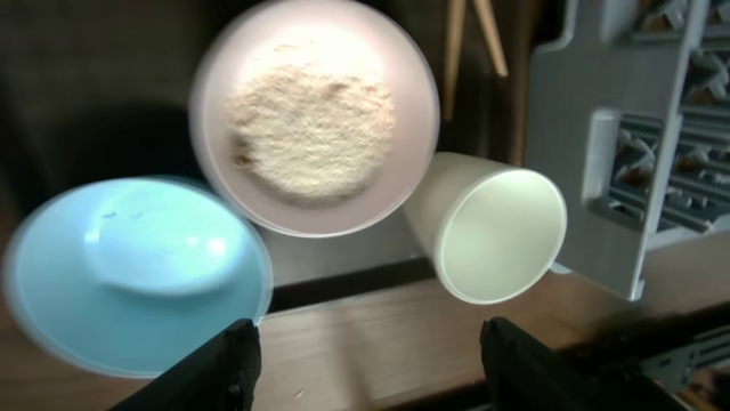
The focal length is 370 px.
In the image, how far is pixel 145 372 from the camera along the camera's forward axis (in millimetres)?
211

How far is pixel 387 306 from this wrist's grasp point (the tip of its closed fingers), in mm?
209

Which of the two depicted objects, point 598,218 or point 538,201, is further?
point 598,218

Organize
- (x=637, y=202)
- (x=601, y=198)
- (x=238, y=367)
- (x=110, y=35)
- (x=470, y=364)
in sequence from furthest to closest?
(x=470, y=364), (x=601, y=198), (x=637, y=202), (x=110, y=35), (x=238, y=367)

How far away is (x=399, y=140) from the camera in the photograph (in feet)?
0.746

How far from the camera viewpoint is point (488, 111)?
25.5cm

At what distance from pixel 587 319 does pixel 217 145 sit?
0.377 metres

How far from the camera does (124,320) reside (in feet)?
0.743

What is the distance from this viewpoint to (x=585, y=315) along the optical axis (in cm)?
36.6

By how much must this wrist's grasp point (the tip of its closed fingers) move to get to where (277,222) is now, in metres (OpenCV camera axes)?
(-0.047, -0.025, 0.104)

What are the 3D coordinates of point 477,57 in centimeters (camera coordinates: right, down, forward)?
(7.1, -9.6, 23.9)

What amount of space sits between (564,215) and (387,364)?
20.4 cm

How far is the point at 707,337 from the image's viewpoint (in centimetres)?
39.1

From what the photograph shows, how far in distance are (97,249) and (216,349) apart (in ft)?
0.638

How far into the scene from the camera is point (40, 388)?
0.823 feet

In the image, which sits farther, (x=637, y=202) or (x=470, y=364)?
(x=470, y=364)

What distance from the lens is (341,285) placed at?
0.904ft

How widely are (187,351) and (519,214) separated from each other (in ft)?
0.711

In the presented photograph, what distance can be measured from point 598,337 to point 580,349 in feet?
0.077

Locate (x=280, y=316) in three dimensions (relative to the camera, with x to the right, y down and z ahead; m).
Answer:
(-0.066, 0.083, 0.276)

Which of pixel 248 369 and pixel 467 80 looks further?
pixel 467 80

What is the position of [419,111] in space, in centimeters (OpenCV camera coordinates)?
(2.9, -5.3, 20.7)

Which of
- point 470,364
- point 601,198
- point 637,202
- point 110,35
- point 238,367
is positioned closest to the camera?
point 238,367

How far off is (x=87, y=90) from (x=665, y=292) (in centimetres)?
52.1

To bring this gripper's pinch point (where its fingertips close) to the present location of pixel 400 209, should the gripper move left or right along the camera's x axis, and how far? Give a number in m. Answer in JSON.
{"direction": "right", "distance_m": 0.025}

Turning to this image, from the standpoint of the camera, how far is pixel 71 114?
7.69 inches

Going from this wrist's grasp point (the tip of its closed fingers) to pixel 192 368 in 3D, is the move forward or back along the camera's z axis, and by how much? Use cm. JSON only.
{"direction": "back", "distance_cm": 2.5}
